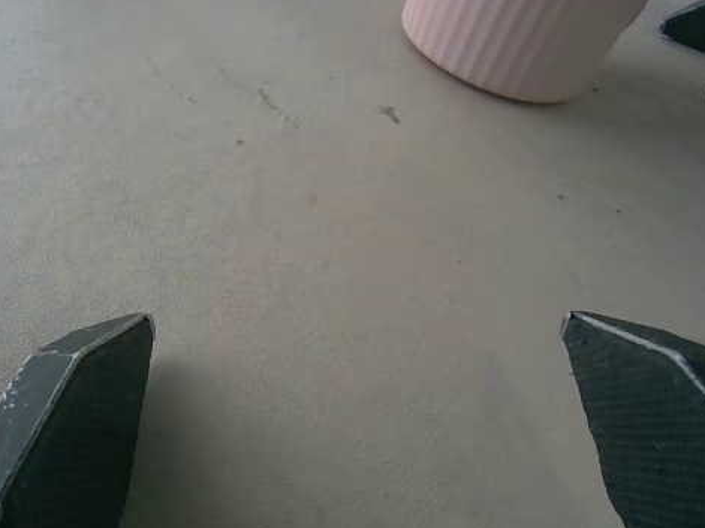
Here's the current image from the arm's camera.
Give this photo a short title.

Gripper near a pink container

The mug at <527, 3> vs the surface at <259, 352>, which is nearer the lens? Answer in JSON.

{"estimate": "surface at <259, 352>"}

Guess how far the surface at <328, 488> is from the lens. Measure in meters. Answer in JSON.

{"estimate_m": 0.096}

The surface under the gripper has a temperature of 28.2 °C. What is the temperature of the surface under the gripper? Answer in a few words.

28.2 °C

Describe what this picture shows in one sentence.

Two dark gripper fingers reach over a scuffed grey surface, with the lower part of a pale pink ribbed container at the top and a bit of another dark object in the top right corner.

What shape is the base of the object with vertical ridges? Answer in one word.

Round

